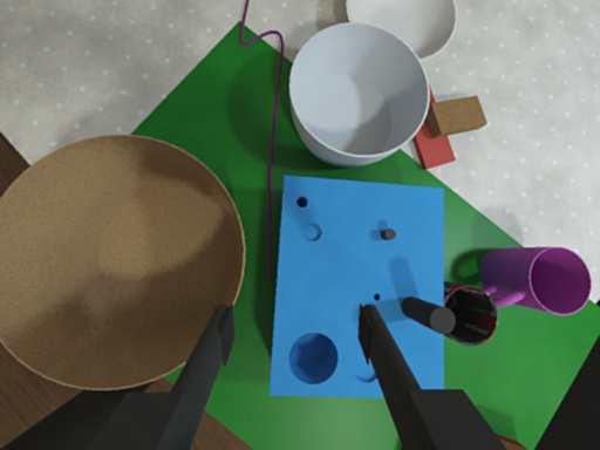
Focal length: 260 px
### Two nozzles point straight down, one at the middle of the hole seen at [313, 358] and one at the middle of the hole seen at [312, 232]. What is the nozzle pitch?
About 11.7 cm

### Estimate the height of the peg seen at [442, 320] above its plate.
About 4.9 cm

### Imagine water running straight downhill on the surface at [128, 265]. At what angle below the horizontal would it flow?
About 0 degrees

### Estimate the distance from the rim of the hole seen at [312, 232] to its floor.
About 0.4 cm

